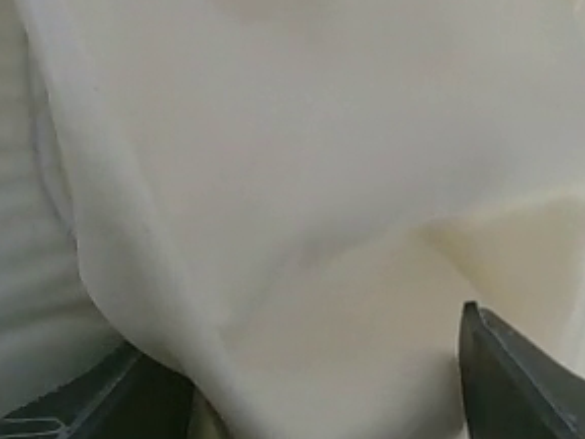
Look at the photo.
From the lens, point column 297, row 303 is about 148 mm away.
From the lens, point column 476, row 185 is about 169 mm away.
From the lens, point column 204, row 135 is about 143 mm away.
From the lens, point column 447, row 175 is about 166 mm away.
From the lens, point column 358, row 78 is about 160 mm away.
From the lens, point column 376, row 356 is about 147 mm away.
